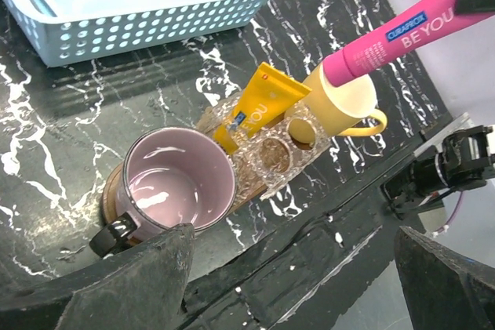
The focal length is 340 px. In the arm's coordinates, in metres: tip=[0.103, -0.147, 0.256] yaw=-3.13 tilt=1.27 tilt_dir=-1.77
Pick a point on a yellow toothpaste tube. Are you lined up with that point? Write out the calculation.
Yellow toothpaste tube: at (273, 92)
Going straight down, the gripper lands at: (158, 273)
Offset right in the image: about 0.037 m
Offset up in the image: about 0.137 m
Image right, in the arm's axes = (cos(yaw), sin(yaw)) = (cos(-3.13), sin(-3.13)) = (-1.000, -0.012)
Image up, in the arm's axes = (-sin(yaw), cos(yaw)) = (0.012, -1.000)
Move = offset right * image right + offset up * image up = 0.037 * (-1.000, -0.012) + 0.137 * (0.012, -1.000) = (-0.035, -0.137) m
Goal = tip + move = (0.103, -0.147) + (-0.035, -0.137) = (0.068, -0.284) m
Distance to move = sqrt((-0.035)^2 + (-0.137)^2) = 0.141 m
Lined up (within 0.02 m)? 0.141 >= 0.02, so no
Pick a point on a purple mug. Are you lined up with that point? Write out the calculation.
Purple mug: at (176, 190)
Going straight down, the gripper lands at: (158, 273)
Offset right in the image: about -0.002 m
Offset up in the image: about 0.078 m
Image right, in the arm's axes = (cos(yaw), sin(yaw)) = (cos(-3.13), sin(-3.13)) = (-1.000, -0.012)
Image up, in the arm's axes = (-sin(yaw), cos(yaw)) = (0.012, -1.000)
Move = offset right * image right + offset up * image up = -0.002 * (-1.000, -0.012) + 0.078 * (0.012, -1.000) = (0.003, -0.078) m
Goal = tip + move = (0.103, -0.147) + (0.003, -0.078) = (0.106, -0.225) m
Distance to move = sqrt(0.003^2 + (-0.078)^2) = 0.078 m
Lined up (within 0.02 m)? 0.078 >= 0.02, so no
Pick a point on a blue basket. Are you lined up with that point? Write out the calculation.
Blue basket: at (70, 39)
Going straight down, the gripper lands at: (158, 273)
Offset right in the image: about -0.115 m
Offset up in the image: about 0.200 m
Image right, in the arm's axes = (cos(yaw), sin(yaw)) = (cos(-3.13), sin(-3.13)) = (-1.000, -0.012)
Image up, in the arm's axes = (-sin(yaw), cos(yaw)) = (0.012, -1.000)
Move = offset right * image right + offset up * image up = -0.115 * (-1.000, -0.012) + 0.200 * (0.012, -1.000) = (0.117, -0.199) m
Goal = tip + move = (0.103, -0.147) + (0.117, -0.199) = (0.220, -0.346) m
Distance to move = sqrt(0.117^2 + (-0.199)^2) = 0.231 m
Lined up (within 0.02 m)? 0.231 >= 0.02, so no
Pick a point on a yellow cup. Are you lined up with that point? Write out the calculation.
Yellow cup: at (342, 105)
Going straight down, the gripper lands at: (158, 273)
Offset right in the image: about 0.140 m
Offset up in the image: about 0.176 m
Image right, in the arm's axes = (cos(yaw), sin(yaw)) = (cos(-3.13), sin(-3.13)) = (-1.000, -0.012)
Image up, in the arm's axes = (-sin(yaw), cos(yaw)) = (0.012, -1.000)
Move = offset right * image right + offset up * image up = 0.140 * (-1.000, -0.012) + 0.176 * (0.012, -1.000) = (-0.138, -0.178) m
Goal = tip + move = (0.103, -0.147) + (-0.138, -0.178) = (-0.035, -0.325) m
Distance to move = sqrt((-0.138)^2 + (-0.178)^2) = 0.225 m
Lined up (within 0.02 m)? 0.225 >= 0.02, so no
